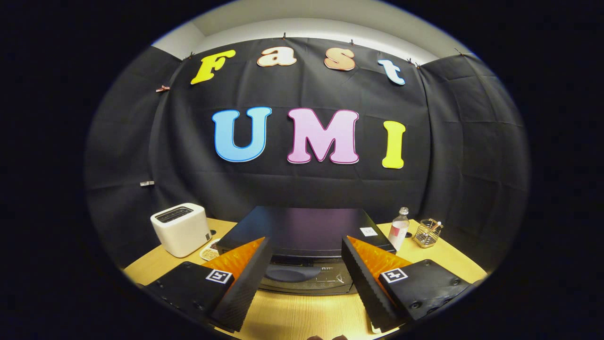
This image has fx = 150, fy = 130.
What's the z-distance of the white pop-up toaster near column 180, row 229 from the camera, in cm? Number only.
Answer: 32
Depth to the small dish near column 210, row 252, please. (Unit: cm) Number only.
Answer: 38
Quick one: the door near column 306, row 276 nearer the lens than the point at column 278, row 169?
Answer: Yes
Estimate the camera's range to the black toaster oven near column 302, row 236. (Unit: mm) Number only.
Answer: 273
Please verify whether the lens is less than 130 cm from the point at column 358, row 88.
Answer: Yes
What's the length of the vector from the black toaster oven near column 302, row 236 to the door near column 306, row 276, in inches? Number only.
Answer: 4
